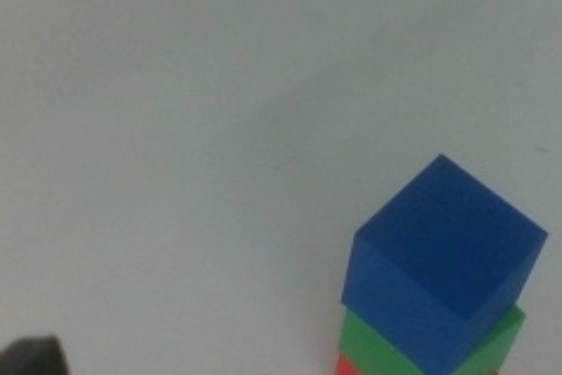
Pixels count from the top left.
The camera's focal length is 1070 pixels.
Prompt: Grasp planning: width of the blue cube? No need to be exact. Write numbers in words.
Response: Fifty-five millimetres.

